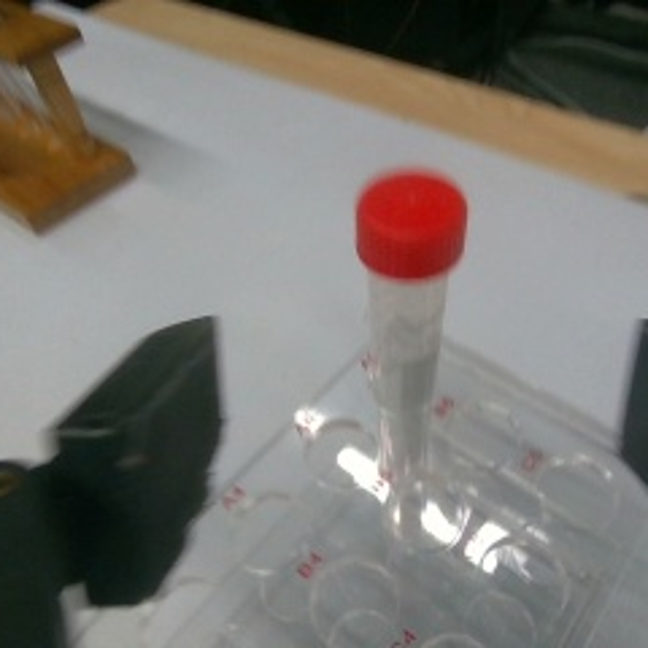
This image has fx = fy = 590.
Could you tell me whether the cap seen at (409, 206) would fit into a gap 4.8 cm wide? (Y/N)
Y.
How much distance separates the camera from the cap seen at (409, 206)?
11 cm.
